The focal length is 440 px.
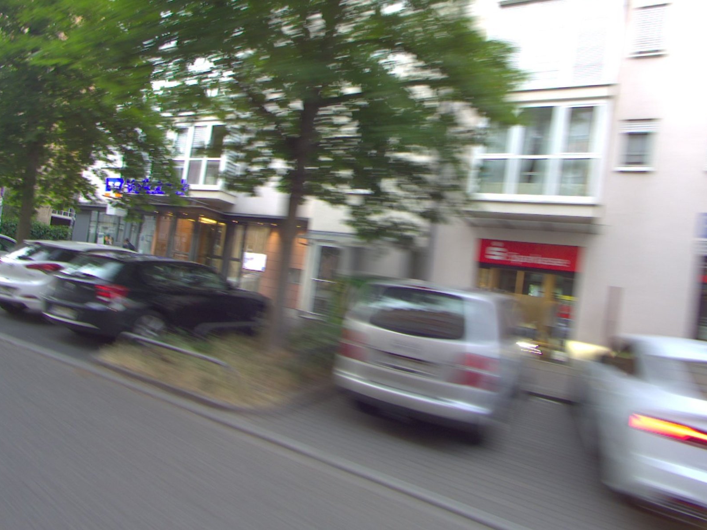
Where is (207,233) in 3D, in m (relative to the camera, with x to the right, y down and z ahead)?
(-6.47, -1.33, 19.54)

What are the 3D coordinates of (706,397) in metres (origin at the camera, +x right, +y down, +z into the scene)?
(2.65, 0.96, 3.21)

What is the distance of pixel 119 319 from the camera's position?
21.0ft

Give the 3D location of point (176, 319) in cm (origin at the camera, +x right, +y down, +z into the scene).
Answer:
(-290, 87, 718)

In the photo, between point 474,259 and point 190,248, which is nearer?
point 474,259

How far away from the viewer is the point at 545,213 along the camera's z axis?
10.6m

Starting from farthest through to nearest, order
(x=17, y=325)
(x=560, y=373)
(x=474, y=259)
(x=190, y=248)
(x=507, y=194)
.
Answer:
1. (x=190, y=248)
2. (x=474, y=259)
3. (x=507, y=194)
4. (x=560, y=373)
5. (x=17, y=325)

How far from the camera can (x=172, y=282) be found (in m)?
7.69

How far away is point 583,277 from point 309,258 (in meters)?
7.74

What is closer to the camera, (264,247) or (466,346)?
(466,346)

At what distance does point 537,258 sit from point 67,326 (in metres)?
10.3

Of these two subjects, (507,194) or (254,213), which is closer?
(507,194)

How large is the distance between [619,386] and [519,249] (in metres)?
7.78

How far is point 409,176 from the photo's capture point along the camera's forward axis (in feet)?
20.8

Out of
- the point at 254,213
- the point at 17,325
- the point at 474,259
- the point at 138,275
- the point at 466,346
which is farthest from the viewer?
the point at 254,213

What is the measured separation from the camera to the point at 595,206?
33.2 ft

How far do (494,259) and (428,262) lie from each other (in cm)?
185

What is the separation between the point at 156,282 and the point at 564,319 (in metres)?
9.70

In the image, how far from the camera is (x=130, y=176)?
405 inches

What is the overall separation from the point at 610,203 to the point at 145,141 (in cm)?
1136

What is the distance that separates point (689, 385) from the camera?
3.36 metres

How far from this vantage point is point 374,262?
14.1m

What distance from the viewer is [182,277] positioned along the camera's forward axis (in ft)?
25.3
